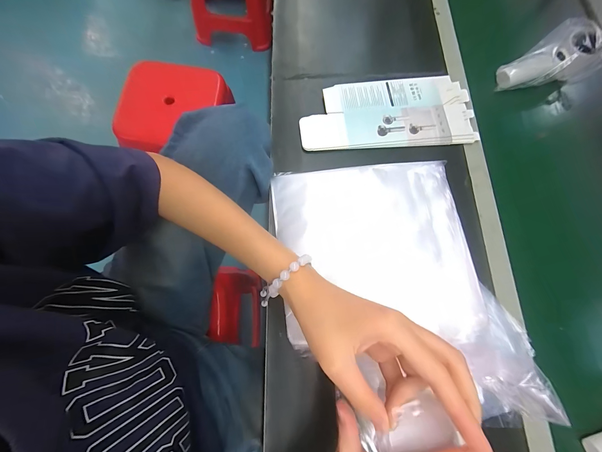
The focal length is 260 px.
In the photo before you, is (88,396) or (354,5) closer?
(88,396)

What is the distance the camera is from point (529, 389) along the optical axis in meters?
0.228

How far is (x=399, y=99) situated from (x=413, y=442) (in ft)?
1.448

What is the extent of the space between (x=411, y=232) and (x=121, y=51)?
1.750 metres

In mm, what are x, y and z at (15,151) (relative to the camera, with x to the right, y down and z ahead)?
(-209, -55, 191)

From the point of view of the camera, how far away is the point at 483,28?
116.4 cm

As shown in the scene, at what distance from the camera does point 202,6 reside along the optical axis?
1.152 metres

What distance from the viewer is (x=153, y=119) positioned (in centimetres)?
73.7

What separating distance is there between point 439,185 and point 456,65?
0.241m

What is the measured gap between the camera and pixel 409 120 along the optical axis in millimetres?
414

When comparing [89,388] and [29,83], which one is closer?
[89,388]

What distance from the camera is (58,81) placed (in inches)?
55.57

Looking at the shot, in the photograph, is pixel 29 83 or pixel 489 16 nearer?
pixel 489 16

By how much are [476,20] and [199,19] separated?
1.252m

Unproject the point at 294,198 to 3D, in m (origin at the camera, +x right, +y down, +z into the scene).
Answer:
(-0.010, -0.039, 0.370)

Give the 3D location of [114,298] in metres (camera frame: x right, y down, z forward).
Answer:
(-0.220, 0.086, 0.308)

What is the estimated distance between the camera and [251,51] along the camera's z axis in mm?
1301

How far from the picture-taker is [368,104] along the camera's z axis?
16.56 inches

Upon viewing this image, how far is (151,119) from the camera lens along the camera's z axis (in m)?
0.736

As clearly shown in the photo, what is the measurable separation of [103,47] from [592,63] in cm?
162.8

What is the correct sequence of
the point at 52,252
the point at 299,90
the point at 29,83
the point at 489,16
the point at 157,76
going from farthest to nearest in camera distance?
the point at 29,83
the point at 489,16
the point at 157,76
the point at 299,90
the point at 52,252

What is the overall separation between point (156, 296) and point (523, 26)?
5.483 ft

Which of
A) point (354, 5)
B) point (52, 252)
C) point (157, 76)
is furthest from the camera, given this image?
point (157, 76)
